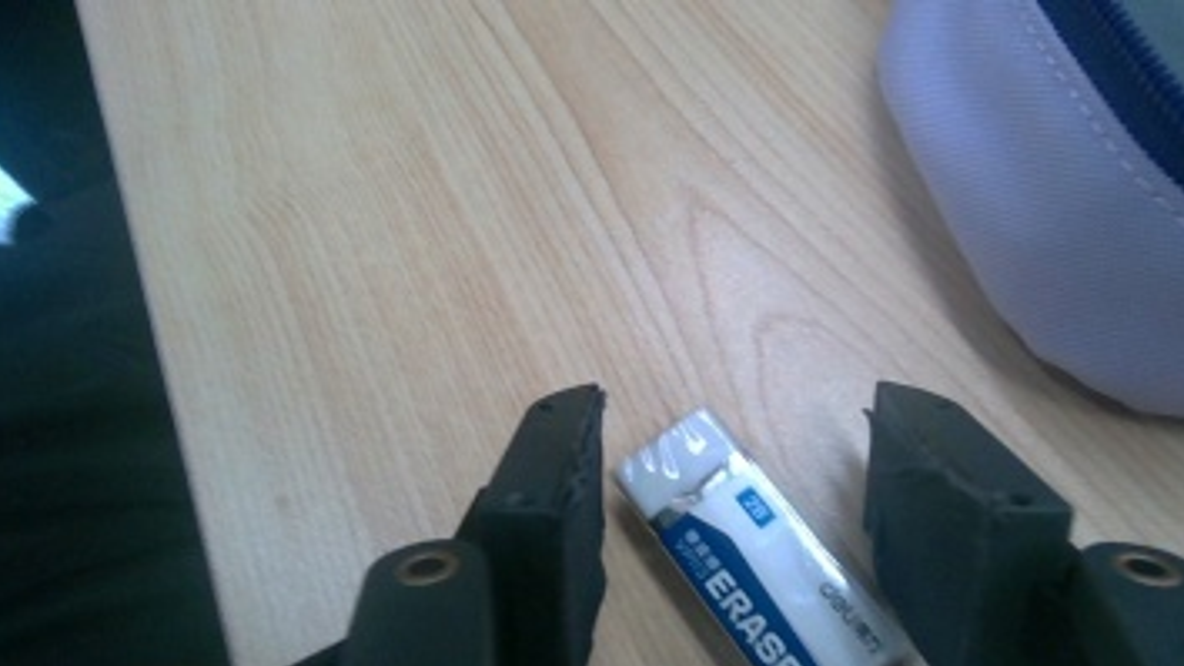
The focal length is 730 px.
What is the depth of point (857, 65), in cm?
14.8
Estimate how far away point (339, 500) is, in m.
0.117
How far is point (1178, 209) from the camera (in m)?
0.087
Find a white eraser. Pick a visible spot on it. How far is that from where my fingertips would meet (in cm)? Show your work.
Where the fingertips would meet: pixel (731, 443), depth ≈ 11.2 cm
White eraser: pixel (754, 580), depth ≈ 9.7 cm
Ahead = object depth − fingertip depth = 9.7 − 11.2 = -1.5 cm
Right of the fingertips ≈ 0.2 cm
Down from the fingertips ≈ 1.7 cm
Total distance = √(ahead² + right² + down²) = √((-1.5)² + 0.2² + 1.7²) = 2.3 cm
